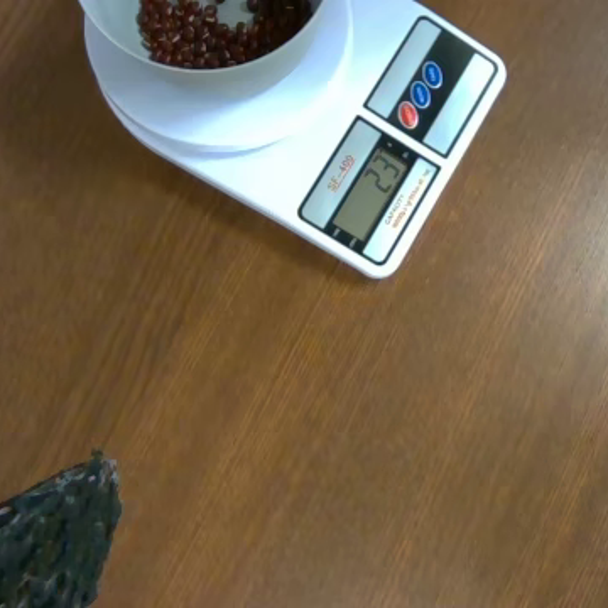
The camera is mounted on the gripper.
- Would a 50 centimetres advance of the TCP along its approach vector fall short of the display @ 384,174?
- no
- how far left or right do the fingers have to go to be in line with the display @ 384,174
- 0.1 centimetres to the right
- Looking at this photo, what's the depth of the scale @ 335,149?
- 30.3 centimetres
- The scale is on the left or the right of the end effector?
- left
- What's the horizontal offset of the bowl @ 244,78 from the tool tip in this view?
- 6.4 centimetres to the left
- What forward distance along the tool axis separates the fingertips from the bowl?
- 20.3 centimetres
